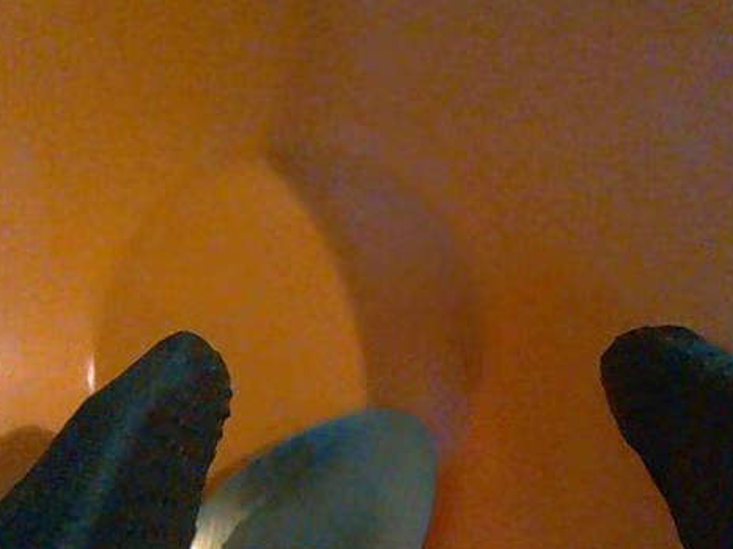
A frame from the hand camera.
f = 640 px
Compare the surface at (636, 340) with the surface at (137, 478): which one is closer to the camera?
Depth-wise, of the surface at (636, 340) and the surface at (137, 478), the nearer is the surface at (137, 478).
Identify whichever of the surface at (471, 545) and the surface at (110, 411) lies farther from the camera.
Of the surface at (471, 545) and the surface at (110, 411), the one sitting further away is the surface at (471, 545).
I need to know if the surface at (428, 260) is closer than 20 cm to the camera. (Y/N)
Y
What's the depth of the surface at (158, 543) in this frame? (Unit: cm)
The surface at (158, 543) sits 7.3 cm from the camera.
